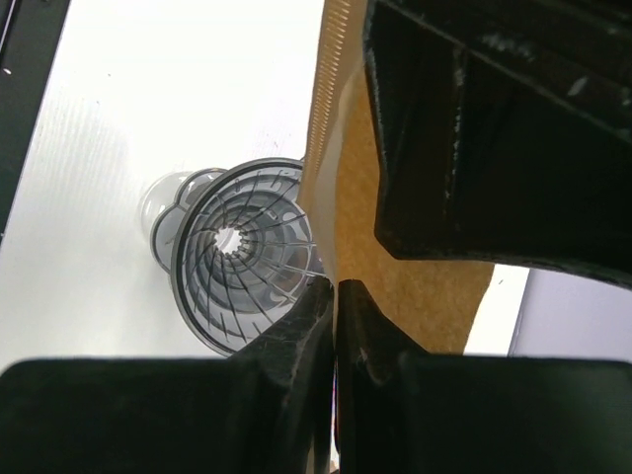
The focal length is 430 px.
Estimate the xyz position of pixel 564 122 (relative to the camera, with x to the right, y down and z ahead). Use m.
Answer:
(0.041, -0.019, 0.067)

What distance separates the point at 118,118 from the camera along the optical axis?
14.25 inches

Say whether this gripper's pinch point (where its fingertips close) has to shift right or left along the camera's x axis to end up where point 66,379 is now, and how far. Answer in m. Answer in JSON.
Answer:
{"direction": "left", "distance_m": 0.026}

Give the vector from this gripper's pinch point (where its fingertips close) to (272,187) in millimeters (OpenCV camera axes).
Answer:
(-31, -45, 86)

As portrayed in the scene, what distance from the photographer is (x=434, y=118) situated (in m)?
0.09

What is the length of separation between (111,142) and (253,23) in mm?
172

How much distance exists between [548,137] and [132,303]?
384 millimetres

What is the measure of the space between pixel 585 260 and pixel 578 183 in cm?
1.3

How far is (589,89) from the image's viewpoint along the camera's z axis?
0.05 meters

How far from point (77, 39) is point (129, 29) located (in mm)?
40

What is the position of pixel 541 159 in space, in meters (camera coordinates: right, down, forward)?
(0.040, -0.014, 0.073)

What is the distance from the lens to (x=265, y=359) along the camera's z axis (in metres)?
0.08

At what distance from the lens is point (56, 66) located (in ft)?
1.10

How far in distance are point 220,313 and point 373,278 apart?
126 mm

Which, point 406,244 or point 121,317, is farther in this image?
point 121,317

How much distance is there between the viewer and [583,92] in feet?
0.16

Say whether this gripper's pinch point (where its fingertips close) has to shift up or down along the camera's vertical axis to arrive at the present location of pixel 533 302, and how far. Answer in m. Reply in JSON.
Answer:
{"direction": "down", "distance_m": 0.094}

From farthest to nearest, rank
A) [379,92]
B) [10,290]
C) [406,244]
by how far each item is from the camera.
1. [10,290]
2. [406,244]
3. [379,92]

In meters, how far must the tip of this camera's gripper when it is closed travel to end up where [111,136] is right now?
0.29

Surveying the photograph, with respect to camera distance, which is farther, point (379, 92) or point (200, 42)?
point (200, 42)

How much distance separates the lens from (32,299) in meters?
0.35

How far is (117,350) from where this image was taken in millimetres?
387

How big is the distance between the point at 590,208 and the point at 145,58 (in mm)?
381

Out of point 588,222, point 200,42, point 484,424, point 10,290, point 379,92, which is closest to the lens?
point 484,424

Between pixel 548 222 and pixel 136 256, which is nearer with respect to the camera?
pixel 548 222

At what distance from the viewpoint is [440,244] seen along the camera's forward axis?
10.5 cm

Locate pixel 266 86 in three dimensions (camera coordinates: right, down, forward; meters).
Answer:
(-0.048, -0.148, 0.422)
